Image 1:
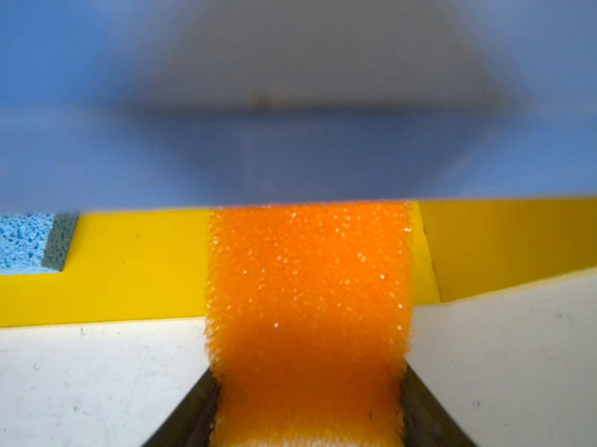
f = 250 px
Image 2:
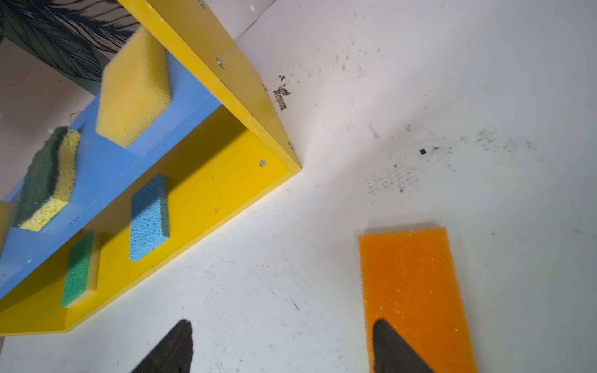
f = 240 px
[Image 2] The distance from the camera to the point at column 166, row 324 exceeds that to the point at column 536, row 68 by 3 inches.
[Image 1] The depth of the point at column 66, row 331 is 6 inches.
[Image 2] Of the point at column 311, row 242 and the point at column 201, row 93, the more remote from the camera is the point at column 311, row 242.
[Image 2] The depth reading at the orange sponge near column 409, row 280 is 8 inches.
